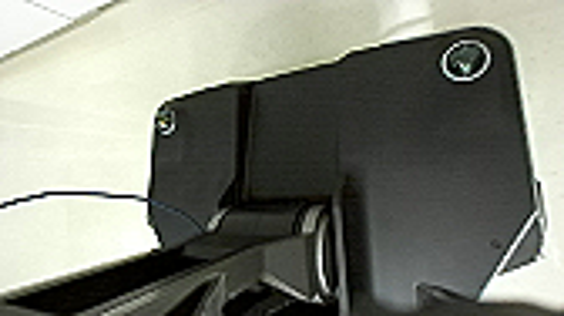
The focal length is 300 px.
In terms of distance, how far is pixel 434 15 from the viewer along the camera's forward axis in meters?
0.652

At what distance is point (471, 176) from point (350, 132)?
16.1 centimetres

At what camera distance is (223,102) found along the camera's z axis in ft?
1.891

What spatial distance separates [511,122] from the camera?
362 mm

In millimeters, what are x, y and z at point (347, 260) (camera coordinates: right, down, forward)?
(91, 140, 413)

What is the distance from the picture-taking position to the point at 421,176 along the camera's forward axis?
0.399 meters

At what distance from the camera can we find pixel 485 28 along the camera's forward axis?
0.380 m

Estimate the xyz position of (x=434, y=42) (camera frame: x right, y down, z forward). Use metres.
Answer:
(0.205, -0.154, 0.403)

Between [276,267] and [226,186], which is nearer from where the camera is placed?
[276,267]

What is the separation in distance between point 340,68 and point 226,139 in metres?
0.238

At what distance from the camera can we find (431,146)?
1.306 feet

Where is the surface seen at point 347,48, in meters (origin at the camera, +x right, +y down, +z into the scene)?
(0.162, -0.266, 0.739)

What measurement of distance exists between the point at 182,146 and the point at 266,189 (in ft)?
0.671

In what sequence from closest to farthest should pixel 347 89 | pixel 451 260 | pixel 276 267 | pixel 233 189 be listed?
pixel 276 267 → pixel 451 260 → pixel 347 89 → pixel 233 189

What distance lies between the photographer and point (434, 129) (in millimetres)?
398

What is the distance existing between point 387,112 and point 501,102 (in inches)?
5.19

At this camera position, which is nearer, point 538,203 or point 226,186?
point 538,203

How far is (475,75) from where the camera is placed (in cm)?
37.8

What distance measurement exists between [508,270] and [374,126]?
0.778 feet

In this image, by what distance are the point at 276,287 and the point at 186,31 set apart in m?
0.891

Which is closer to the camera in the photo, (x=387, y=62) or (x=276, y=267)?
(x=276, y=267)

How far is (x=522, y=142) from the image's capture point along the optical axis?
356mm

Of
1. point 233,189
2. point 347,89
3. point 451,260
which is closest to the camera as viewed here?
point 451,260
